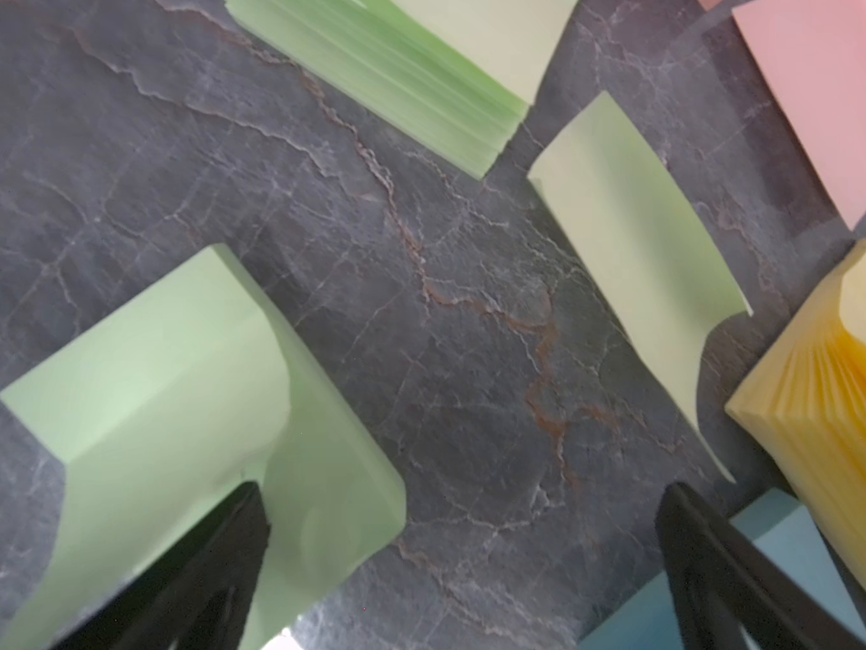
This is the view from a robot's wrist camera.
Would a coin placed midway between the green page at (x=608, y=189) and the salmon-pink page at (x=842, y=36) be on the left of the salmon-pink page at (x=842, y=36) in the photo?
yes
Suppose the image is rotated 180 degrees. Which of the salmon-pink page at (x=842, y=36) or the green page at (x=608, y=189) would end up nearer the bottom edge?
the salmon-pink page
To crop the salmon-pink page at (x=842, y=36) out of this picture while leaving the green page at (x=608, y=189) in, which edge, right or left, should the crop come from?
right
